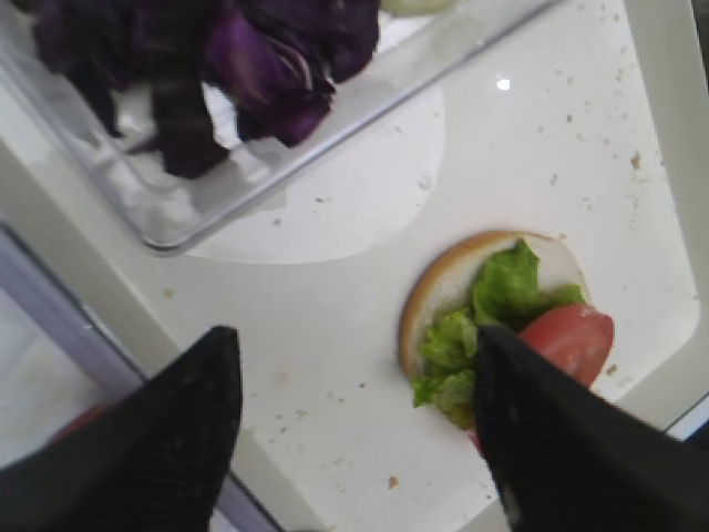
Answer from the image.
How far is pixel (687, 57) from where the picture was taken?

8.9 in

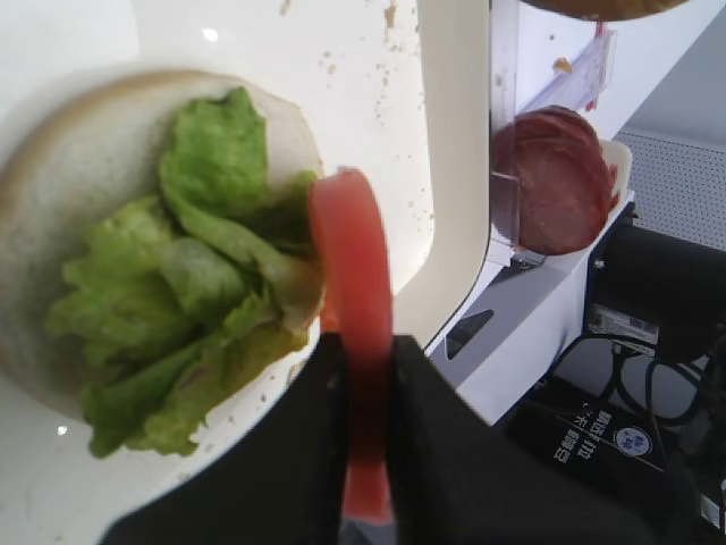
How far is pixel (260, 463) from where the picture was taken?

2.7 in

